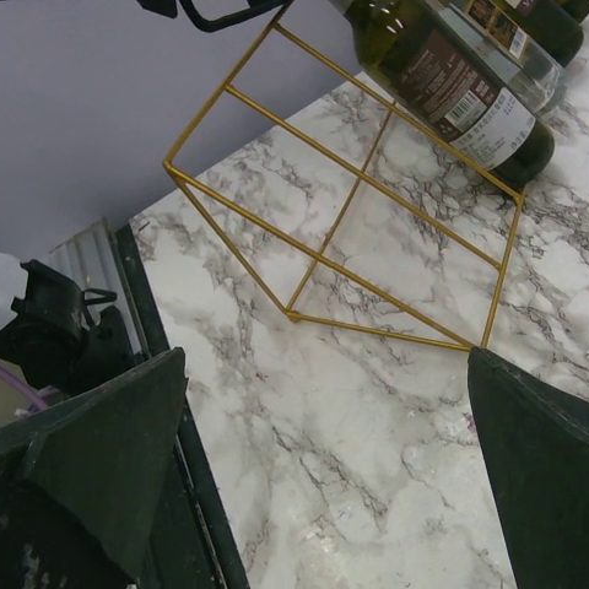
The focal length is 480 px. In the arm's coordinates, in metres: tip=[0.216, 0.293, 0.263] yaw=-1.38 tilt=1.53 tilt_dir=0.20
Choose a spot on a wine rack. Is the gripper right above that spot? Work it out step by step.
Wine rack: pixel (226, 86)
Going straight down, the gripper lands at: (442, 532)
Error right in the picture: about -0.097 m
Error up in the picture: about 0.279 m
Picture right, in the arm's axes = (cos(yaw), sin(yaw)) = (cos(-1.38), sin(-1.38)) = (0.190, -0.982)
Picture up, in the arm's axes = (-sin(yaw), cos(yaw)) = (0.982, 0.190)
Move = error right * picture right + error up * picture up = -0.097 * (0.190, -0.982) + 0.279 * (0.982, 0.190) = (0.256, 0.148) m
New position = tip + move = (0.216, 0.293) + (0.256, 0.148) = (0.472, 0.441) m
Distance to move = sqrt(0.256^2 + 0.148^2) = 0.296 m
Lined up (within 0.02 m)? 0.296 >= 0.02, so no
